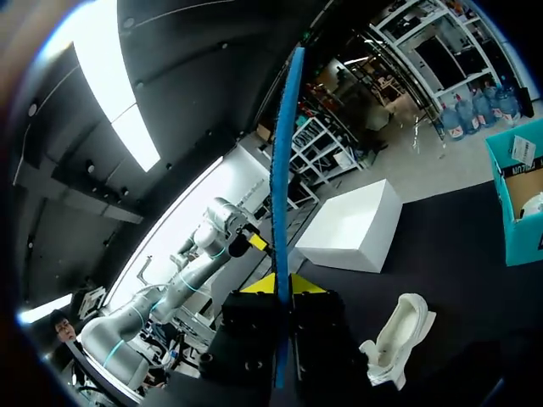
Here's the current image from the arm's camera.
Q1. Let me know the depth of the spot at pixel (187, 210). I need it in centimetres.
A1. 429.1 centimetres

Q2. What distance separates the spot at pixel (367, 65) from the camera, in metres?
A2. 3.928 metres

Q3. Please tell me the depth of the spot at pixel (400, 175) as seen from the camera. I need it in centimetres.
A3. 203.7 centimetres

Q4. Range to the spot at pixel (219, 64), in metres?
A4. 2.305 metres

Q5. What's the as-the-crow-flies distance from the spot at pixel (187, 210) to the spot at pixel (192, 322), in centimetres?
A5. 339.8 centimetres

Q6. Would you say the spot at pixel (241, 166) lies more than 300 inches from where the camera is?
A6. No

